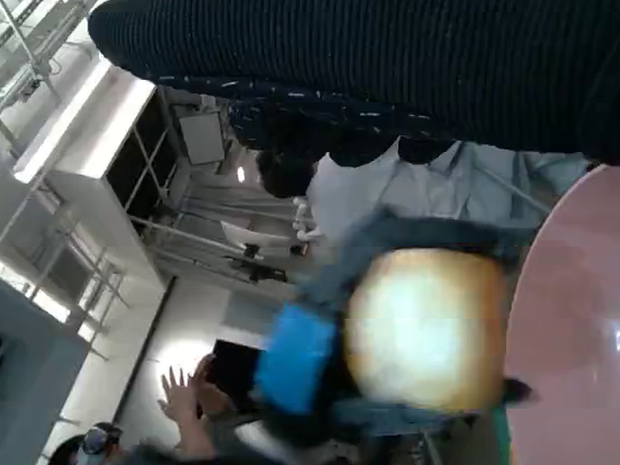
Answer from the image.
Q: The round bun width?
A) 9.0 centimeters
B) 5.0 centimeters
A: B)
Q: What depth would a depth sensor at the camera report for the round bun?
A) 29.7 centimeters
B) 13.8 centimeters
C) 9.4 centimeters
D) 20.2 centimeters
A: B)
